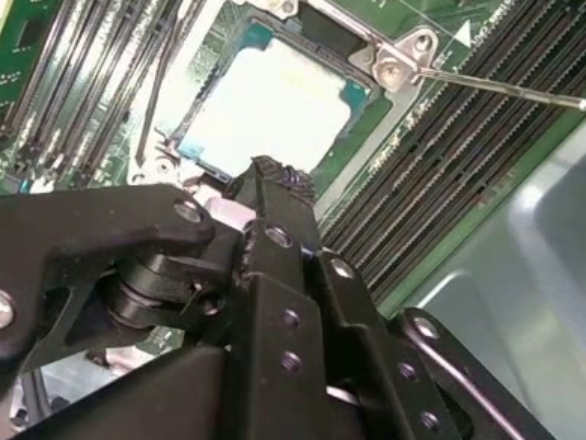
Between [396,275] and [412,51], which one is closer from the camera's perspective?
[412,51]

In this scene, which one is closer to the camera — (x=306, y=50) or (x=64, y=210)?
(x=64, y=210)

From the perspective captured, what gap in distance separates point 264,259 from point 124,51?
0.115m

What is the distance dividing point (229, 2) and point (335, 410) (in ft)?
0.457

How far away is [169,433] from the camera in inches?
2.67

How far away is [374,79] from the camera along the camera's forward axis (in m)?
0.200

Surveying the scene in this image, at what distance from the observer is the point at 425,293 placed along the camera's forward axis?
246 millimetres

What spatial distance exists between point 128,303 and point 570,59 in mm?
165

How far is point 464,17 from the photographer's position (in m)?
0.194

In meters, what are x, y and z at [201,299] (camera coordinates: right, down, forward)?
(-0.018, 0.015, 0.113)

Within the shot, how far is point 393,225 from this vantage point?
23.4cm

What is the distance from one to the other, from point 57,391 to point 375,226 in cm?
18.8

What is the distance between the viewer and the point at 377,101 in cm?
20.7

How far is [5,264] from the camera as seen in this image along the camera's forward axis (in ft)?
0.238

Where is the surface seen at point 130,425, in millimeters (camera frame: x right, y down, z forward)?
(-18, 23, 66)

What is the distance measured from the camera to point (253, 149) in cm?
20.6

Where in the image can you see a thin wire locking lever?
(503, 88)

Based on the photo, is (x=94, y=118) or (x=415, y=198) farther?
(x=415, y=198)
